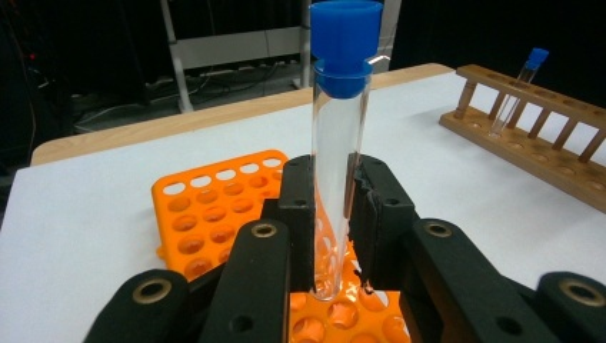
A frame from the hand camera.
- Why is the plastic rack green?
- The plastic rack is actually orange, not green.
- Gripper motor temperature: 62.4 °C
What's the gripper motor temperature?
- 62.4 °C
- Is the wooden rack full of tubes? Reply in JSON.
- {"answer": "no"}
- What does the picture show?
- A black gripper holds a clear, blue-capped test tube over an orange rack on a white-covered table, with a wooden rack holding another tube to the right.
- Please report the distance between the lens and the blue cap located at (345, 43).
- About 59 millimeters
